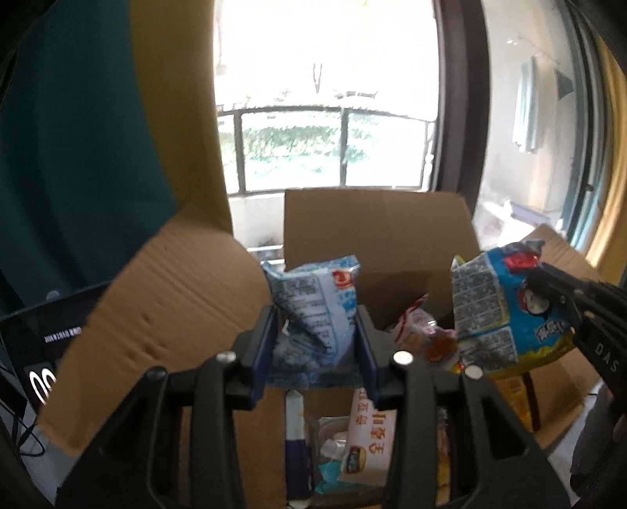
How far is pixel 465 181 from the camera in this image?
0.30 m

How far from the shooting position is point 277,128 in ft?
4.86

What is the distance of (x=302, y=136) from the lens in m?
1.55

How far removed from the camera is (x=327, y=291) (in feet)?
0.37

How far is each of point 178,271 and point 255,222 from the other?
5.508 ft

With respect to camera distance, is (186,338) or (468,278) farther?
(468,278)

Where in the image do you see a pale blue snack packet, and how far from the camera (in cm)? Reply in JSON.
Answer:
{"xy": [314, 309], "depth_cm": 10.5}

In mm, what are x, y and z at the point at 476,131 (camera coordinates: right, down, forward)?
(248, -183, 263)

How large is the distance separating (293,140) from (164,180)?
1.59 metres

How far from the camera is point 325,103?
1.42 metres

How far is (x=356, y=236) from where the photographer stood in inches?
10.65

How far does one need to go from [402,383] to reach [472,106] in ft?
1.23

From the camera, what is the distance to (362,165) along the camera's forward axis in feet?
5.89

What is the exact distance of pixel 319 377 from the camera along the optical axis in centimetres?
9.6

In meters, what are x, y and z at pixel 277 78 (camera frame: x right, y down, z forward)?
(-0.219, -1.124, 1.235)

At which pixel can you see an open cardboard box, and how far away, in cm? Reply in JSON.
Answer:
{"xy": [376, 231], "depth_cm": 27.4}

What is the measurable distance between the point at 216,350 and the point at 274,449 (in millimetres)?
77

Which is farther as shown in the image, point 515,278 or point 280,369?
point 515,278

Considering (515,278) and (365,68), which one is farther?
(365,68)
